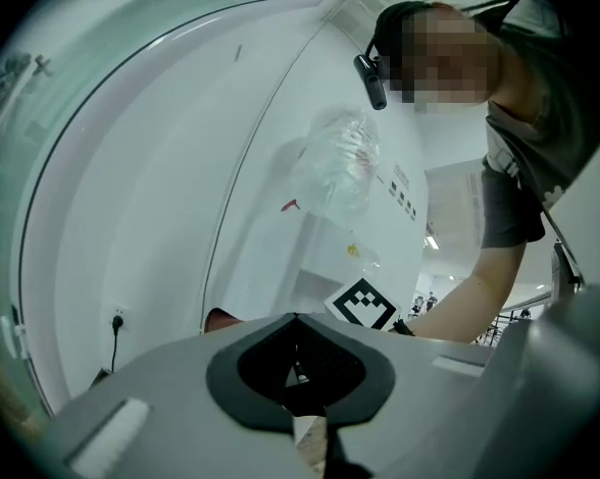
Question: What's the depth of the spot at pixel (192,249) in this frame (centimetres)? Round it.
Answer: Maybe 40 cm.

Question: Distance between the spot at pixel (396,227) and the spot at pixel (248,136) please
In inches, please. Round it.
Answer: ~39 in

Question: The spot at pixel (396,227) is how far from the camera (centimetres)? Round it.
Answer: Depth: 95 cm.

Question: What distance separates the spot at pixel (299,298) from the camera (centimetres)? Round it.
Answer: Approximately 27 cm.

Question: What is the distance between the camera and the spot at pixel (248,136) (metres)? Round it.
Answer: The depth is 0.47 m.

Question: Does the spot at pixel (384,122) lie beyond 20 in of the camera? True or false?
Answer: true

